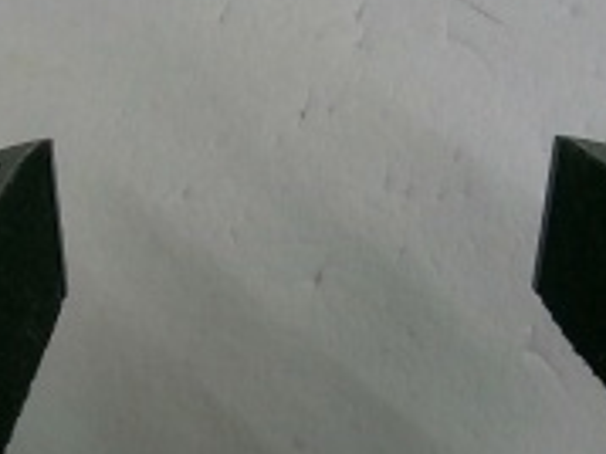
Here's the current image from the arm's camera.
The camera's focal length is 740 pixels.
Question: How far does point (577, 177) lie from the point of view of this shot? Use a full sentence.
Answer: Point (577, 177) is at a depth of 0.094 metres.

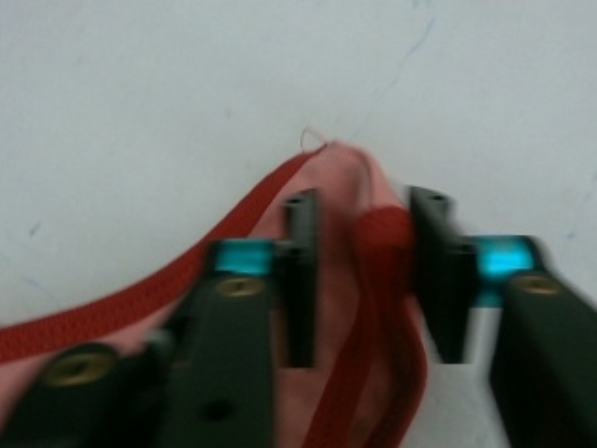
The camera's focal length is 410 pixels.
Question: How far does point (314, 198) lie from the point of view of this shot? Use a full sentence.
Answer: Point (314, 198) is at a depth of 0.098 metres.

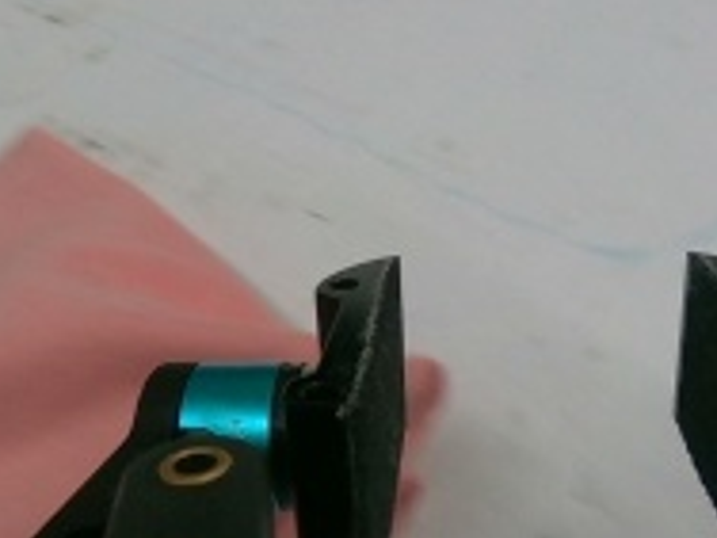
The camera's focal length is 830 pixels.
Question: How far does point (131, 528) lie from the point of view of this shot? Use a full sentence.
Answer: Point (131, 528) is at a depth of 0.067 metres.

